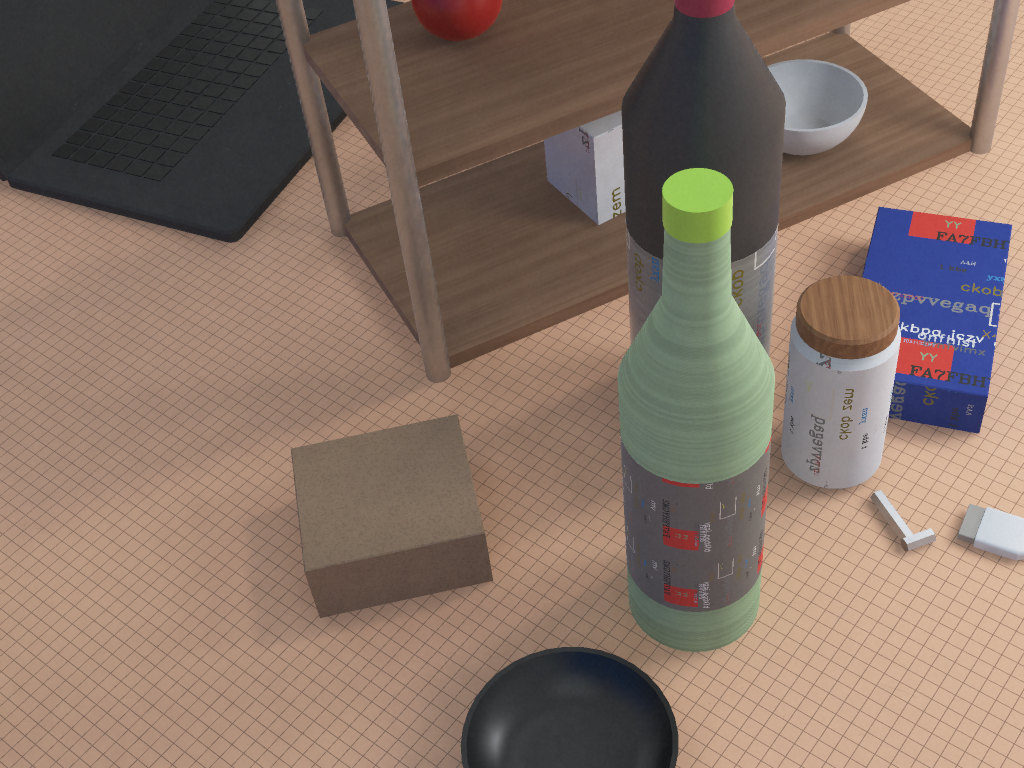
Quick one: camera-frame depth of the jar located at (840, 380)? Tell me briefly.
Close to 77.0 cm.
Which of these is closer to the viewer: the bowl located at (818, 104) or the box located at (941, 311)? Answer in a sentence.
The box is nearer the lens.
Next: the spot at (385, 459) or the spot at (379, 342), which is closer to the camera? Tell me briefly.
The spot at (385, 459), it seems.
